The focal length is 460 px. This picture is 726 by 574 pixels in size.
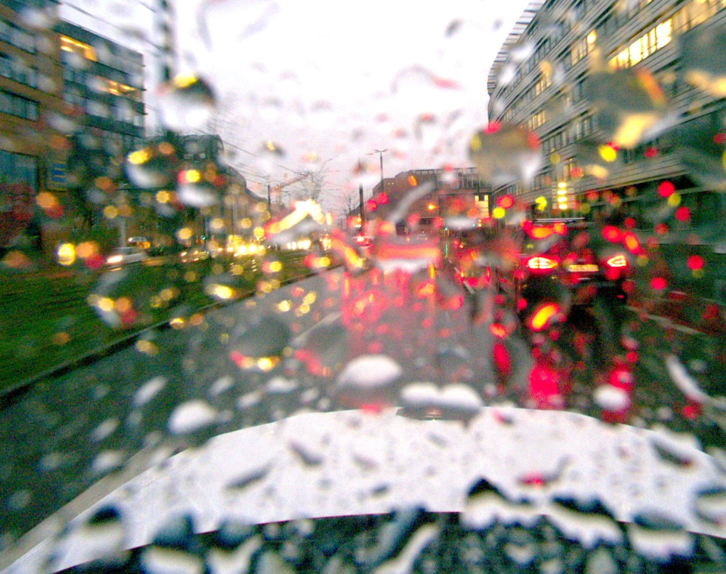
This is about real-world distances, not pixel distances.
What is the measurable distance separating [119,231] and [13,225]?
1567 cm

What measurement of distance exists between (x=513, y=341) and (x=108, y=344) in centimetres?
590

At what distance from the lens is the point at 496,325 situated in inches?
295

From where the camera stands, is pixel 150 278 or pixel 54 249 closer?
pixel 150 278

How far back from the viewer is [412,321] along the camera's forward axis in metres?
8.39

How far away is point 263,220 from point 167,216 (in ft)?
165

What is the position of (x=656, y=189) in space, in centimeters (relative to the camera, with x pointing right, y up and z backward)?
(1936, 620, -2737)

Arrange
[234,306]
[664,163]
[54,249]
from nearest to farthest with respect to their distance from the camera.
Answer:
[234,306], [664,163], [54,249]

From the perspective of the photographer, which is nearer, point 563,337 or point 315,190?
point 563,337

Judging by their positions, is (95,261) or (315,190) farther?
(95,261)

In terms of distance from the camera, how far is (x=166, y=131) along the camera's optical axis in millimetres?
10557

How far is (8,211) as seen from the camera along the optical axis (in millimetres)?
45334

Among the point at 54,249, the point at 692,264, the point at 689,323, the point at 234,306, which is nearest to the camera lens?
the point at 689,323

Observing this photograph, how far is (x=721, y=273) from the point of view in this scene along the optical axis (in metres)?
13.7

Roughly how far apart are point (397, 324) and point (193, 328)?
3.49 metres

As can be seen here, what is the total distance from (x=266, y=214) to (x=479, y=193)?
1428 inches

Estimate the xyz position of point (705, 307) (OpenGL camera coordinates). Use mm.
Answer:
(6673, -425, -8206)

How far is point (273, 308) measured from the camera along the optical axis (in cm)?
1021

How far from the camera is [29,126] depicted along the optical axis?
1840 inches

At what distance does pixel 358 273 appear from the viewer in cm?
2249

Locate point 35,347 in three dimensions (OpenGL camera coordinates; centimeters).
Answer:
(-441, -76, -725)

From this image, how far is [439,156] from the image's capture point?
248 ft

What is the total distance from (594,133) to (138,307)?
108ft
